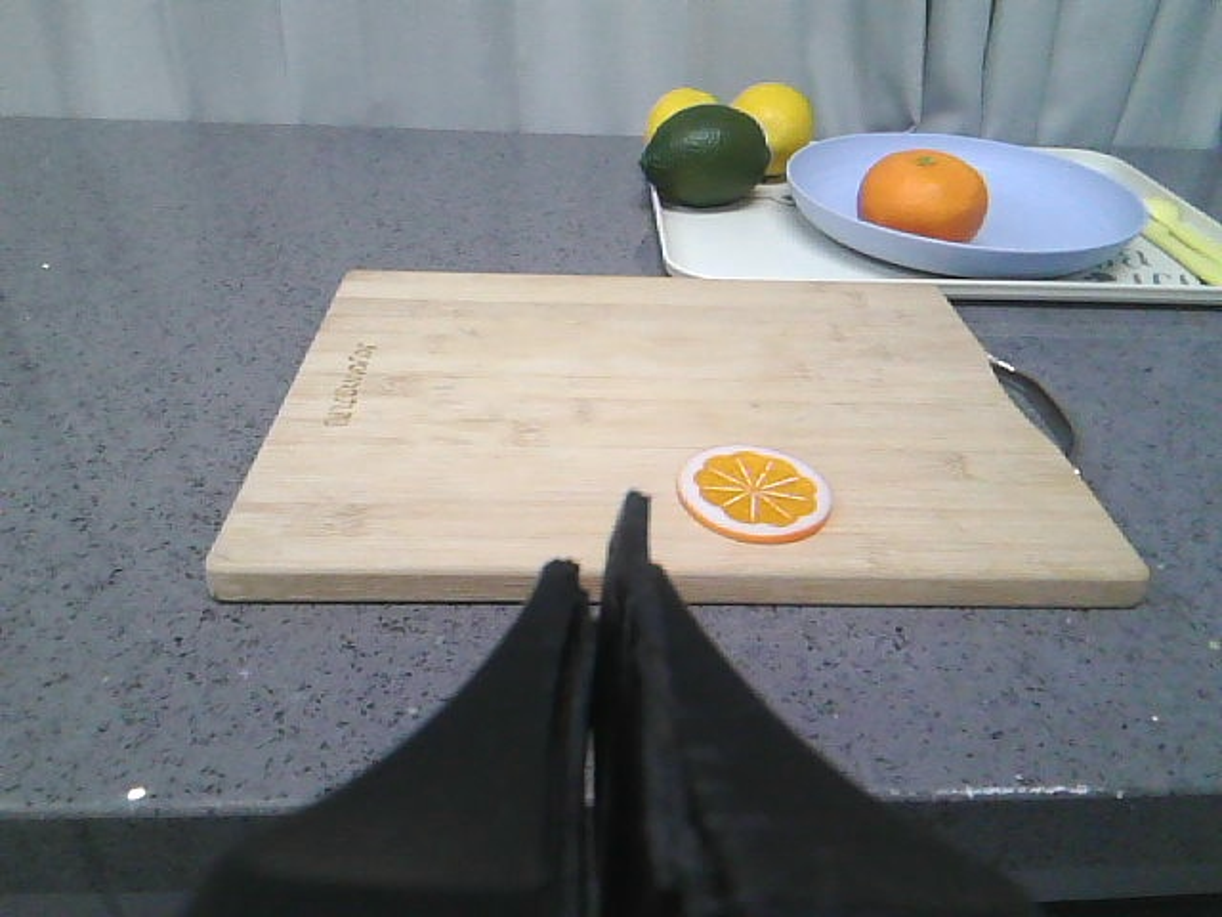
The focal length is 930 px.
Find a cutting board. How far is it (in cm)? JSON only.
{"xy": [468, 425], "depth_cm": 39.1}
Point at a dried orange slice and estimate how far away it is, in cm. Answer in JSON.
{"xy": [757, 495], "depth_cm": 35.3}
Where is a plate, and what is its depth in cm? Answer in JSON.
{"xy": [1058, 218], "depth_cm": 64.0}
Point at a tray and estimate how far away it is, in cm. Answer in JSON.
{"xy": [757, 239], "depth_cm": 61.5}
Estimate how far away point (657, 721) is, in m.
0.08
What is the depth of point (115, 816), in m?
0.26
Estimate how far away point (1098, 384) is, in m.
0.47
